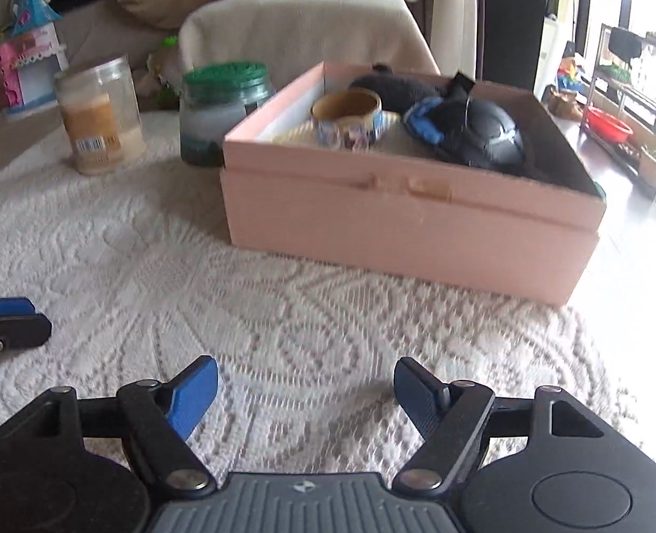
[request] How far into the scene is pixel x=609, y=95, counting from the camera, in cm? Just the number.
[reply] 202.8
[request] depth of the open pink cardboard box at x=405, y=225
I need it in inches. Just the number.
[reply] 7.5
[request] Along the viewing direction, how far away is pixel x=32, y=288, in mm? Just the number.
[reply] 202
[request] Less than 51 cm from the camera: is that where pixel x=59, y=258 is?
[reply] Yes
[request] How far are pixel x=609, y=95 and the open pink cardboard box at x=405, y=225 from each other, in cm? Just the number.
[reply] 290.2
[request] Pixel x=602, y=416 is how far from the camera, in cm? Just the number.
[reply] 14.1
